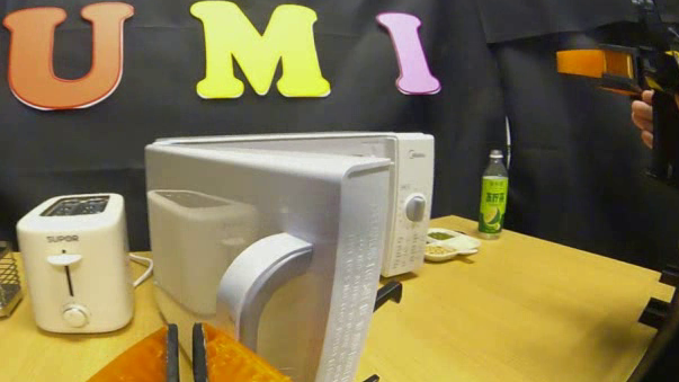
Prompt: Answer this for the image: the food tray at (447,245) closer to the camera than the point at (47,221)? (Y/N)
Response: N.

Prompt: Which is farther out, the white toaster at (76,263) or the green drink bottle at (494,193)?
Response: green drink bottle

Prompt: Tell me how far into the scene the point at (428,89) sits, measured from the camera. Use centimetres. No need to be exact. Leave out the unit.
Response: 103

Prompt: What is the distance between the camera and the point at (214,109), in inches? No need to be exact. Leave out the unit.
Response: 30

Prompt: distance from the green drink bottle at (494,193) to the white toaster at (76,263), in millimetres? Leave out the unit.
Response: 765

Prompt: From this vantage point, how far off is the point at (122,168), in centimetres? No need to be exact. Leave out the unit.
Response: 68

